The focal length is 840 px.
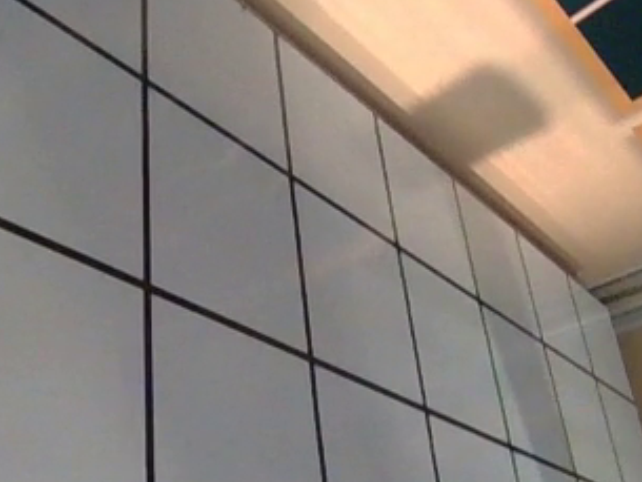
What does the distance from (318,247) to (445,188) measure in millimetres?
203

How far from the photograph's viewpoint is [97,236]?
291mm

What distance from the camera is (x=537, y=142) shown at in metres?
0.667

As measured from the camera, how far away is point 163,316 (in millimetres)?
302

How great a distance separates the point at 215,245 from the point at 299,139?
0.388ft

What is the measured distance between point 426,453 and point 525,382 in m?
0.176

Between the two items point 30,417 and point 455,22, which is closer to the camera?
point 30,417

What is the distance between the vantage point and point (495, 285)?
0.607 m

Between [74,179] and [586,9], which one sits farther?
[586,9]

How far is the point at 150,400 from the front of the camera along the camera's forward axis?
279 millimetres

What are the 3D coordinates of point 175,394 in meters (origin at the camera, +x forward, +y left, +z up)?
(0.290, 0.052, -0.055)

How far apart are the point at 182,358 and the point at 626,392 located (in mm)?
576

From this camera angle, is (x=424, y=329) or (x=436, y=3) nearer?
(x=424, y=329)

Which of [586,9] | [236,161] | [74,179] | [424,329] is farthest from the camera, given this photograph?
[586,9]

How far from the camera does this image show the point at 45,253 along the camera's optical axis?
266 millimetres

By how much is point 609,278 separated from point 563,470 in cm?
33.9

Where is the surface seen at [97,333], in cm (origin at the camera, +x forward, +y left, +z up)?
(27.2, 7.5, -3.1)

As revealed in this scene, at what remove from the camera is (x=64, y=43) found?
31.9 centimetres

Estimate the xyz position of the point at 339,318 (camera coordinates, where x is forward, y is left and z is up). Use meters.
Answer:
(0.410, -0.008, -0.038)

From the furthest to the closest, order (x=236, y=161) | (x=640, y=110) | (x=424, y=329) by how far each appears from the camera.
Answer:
(x=640, y=110) → (x=424, y=329) → (x=236, y=161)

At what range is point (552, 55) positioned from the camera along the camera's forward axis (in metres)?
0.590

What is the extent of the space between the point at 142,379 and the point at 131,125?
0.358ft

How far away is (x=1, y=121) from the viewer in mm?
274
